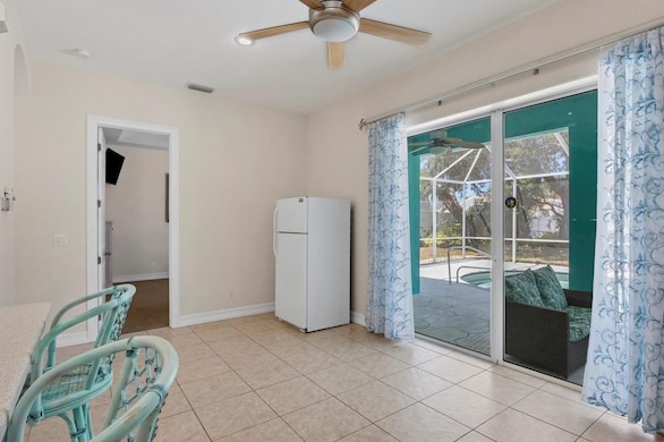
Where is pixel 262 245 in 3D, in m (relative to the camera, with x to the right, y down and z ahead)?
(-0.93, 0.33, 4.84)

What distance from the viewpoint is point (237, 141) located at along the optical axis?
15.1 ft

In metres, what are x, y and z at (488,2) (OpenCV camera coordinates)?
(1.10, -1.53, 2.42)

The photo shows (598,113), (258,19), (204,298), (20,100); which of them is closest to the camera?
(598,113)

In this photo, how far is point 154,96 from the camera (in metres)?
4.04

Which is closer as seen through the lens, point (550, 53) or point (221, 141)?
point (550, 53)

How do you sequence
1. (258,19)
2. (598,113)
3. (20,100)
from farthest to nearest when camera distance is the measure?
(20,100) → (258,19) → (598,113)

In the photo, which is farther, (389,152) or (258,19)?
(389,152)

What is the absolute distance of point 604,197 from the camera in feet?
7.09

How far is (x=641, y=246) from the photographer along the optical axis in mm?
1982

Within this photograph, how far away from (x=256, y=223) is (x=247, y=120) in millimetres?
1360

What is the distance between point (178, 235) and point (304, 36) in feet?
8.64

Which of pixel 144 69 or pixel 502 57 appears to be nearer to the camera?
pixel 502 57

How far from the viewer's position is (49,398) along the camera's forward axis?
1498 millimetres

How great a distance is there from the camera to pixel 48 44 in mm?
3126

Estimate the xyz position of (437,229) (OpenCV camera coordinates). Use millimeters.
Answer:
(1064, 84, 3533)

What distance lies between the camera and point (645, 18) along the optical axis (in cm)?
202

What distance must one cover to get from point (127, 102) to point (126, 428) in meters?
4.08

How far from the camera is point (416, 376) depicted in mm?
2825

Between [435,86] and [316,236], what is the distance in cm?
195

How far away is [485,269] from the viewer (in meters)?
3.09

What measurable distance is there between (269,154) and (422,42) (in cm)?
294

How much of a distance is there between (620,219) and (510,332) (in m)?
1.30
